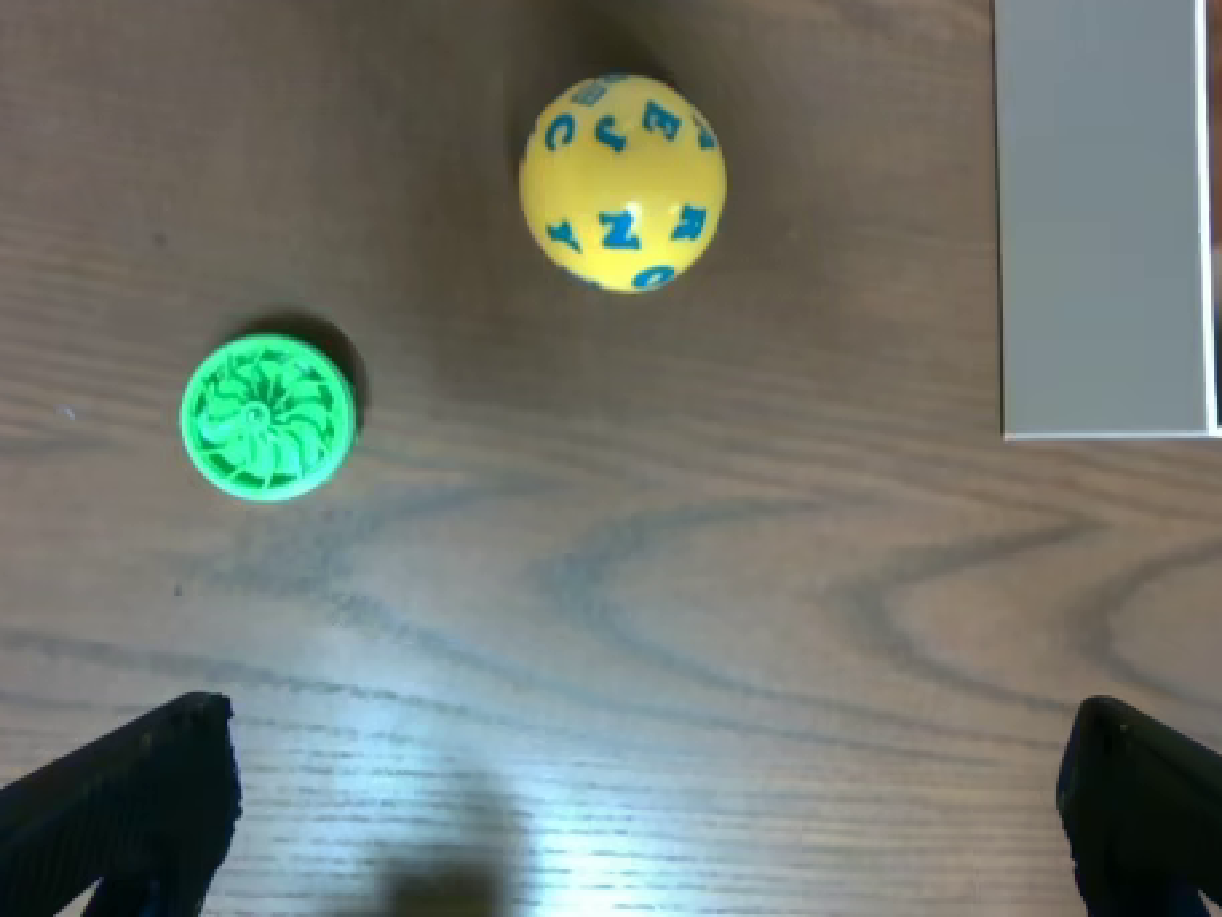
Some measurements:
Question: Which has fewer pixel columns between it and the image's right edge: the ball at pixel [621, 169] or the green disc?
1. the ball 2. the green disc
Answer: 1

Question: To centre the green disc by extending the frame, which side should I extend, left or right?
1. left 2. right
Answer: 1

